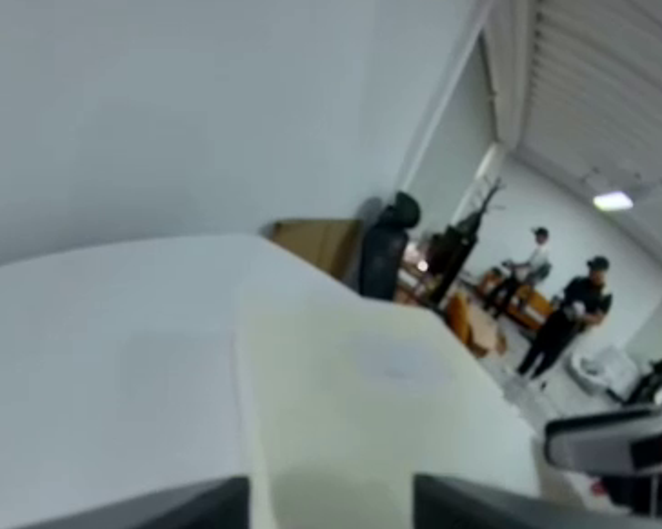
I want the one farther from the camera, point 322,473 or point 388,399. Tell me briefly. Answer: point 388,399
Judging by depth only, is point 333,159 nearer to the viewer than point 210,364? Reply YES or NO. Answer: NO
does the camera sit more than 3 inches from point 393,408
Reply YES or NO. Answer: YES
Tell me the distance between point 322,473 and point 333,159. Tell me briefly. Answer: Somewhere around 37.2 inches.
